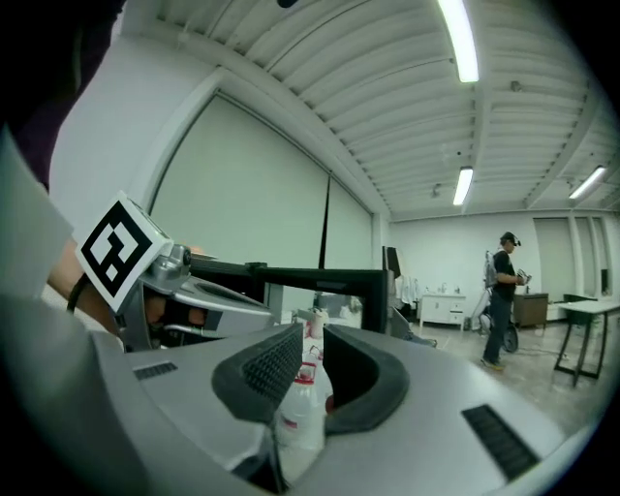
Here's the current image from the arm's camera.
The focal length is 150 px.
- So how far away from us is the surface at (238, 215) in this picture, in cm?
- 107.9 centimetres
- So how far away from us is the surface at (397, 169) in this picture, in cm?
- 214.7 centimetres
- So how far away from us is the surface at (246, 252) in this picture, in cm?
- 113.5 centimetres
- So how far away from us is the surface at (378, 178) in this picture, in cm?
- 250.8 centimetres
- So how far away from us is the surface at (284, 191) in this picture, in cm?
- 144.3 centimetres
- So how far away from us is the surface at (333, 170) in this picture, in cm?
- 204.3 centimetres
